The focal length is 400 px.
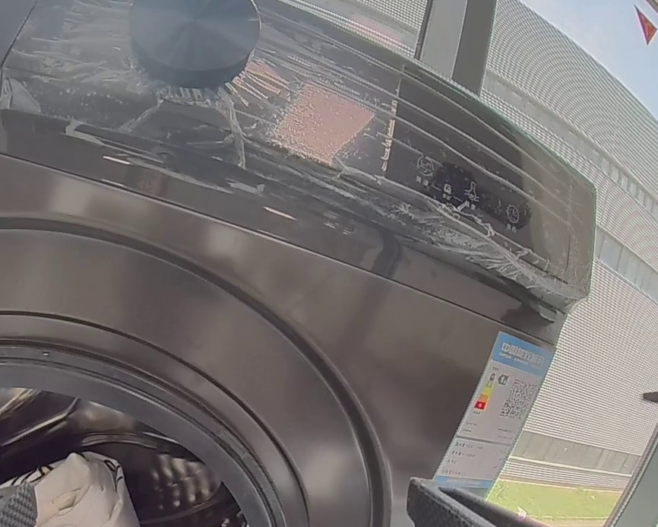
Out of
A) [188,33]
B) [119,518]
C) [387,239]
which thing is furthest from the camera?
[119,518]

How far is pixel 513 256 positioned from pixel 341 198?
0.116 m

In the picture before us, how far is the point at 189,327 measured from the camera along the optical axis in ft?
0.653

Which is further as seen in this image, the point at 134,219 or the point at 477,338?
the point at 477,338

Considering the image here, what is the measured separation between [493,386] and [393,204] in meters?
0.148

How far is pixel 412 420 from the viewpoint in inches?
9.87

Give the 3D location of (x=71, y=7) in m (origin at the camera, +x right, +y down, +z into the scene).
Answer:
(-0.113, -0.126, 0.142)

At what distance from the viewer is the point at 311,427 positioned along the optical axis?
9.03 inches

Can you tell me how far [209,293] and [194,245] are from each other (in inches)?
1.08

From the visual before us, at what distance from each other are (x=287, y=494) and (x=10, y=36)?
12.01 inches

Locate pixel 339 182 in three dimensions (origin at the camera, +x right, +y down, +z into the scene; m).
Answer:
(0.006, -0.040, 0.201)

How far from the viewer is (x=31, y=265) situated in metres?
0.162

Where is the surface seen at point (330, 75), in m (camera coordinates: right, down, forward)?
(0.004, -0.096, 0.197)

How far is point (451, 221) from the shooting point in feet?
0.729

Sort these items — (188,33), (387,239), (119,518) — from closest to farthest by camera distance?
(188,33), (387,239), (119,518)

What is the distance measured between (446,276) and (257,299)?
11.1 cm

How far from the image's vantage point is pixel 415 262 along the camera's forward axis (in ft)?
0.747

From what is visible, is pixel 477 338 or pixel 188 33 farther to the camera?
pixel 477 338

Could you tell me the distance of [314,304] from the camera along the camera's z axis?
0.704 feet

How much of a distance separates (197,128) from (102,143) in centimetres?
4.6

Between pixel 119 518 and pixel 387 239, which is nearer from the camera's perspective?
pixel 387 239

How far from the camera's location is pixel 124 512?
32.6 centimetres

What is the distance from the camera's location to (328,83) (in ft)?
0.643
